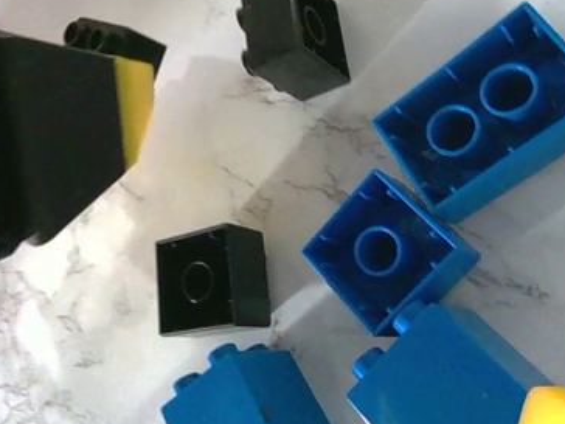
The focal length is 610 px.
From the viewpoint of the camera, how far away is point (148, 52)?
0.203m

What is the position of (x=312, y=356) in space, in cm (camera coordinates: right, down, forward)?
(0.9, 4.4, 19.3)

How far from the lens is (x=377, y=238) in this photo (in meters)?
0.168

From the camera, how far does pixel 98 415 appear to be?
0.778 feet

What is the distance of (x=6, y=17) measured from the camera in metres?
0.329

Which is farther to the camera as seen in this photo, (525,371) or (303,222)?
(303,222)

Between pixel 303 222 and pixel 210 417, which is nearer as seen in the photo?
pixel 210 417

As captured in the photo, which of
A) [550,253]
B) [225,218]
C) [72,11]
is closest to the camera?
[550,253]

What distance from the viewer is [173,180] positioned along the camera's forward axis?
0.237m

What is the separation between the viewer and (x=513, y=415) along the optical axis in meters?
0.132

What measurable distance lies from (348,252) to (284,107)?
0.215ft

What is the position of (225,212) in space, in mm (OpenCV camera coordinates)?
(-21, 0, 221)

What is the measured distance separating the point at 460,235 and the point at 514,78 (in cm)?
4.5

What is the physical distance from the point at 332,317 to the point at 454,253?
0.053 metres

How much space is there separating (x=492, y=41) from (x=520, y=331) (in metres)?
0.074

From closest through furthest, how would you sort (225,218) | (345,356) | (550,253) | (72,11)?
(550,253)
(345,356)
(225,218)
(72,11)

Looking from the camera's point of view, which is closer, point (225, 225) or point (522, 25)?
point (522, 25)

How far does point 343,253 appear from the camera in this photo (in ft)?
0.571

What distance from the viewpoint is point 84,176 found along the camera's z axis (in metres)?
0.170

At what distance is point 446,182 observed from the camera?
0.530 ft

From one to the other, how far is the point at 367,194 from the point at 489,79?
42 millimetres

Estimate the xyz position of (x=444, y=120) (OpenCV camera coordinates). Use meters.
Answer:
(0.042, -0.024, 0.163)

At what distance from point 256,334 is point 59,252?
11.2 cm
